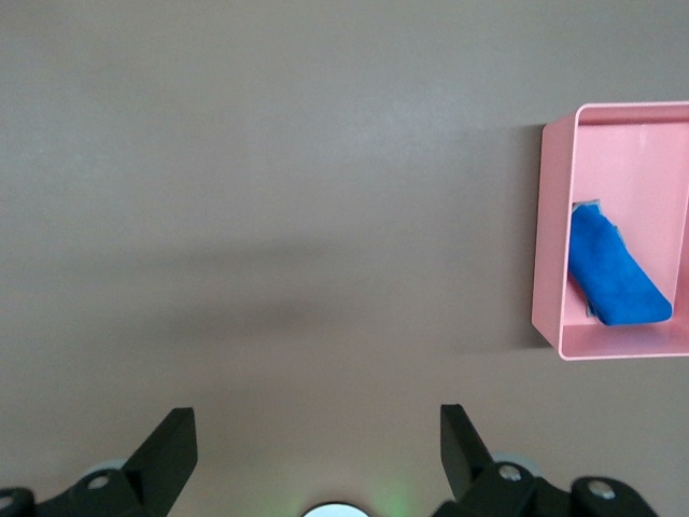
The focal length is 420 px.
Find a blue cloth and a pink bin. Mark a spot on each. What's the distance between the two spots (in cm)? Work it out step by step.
Blue cloth: pixel (622, 296), depth ≈ 59.0 cm
Pink bin: pixel (620, 155), depth ≈ 59.3 cm
Difference across the image ≈ 20.2 cm
Depth difference = 59.3 − 59.0 = 0.3 cm
Distance = √(difference across the image² + depth difference²) = √(20.2² + 0.3²) = 20.2 cm
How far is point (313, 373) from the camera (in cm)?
65.1
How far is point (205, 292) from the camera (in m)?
0.623
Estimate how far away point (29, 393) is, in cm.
65.1
